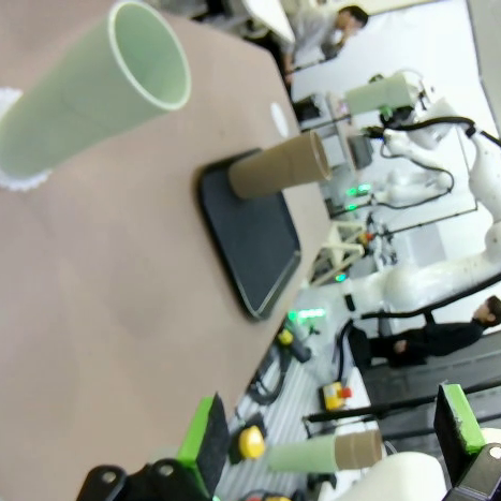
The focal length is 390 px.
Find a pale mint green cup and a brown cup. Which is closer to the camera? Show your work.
Pale mint green cup: at (122, 75), depth ≈ 19.1 cm
Brown cup: at (296, 161), depth ≈ 59.3 cm
Compare the depths: 19.1 < 59.3
Closer: pale mint green cup
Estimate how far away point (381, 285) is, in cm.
111.1
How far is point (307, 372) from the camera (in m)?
1.157
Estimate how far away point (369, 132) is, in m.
2.371
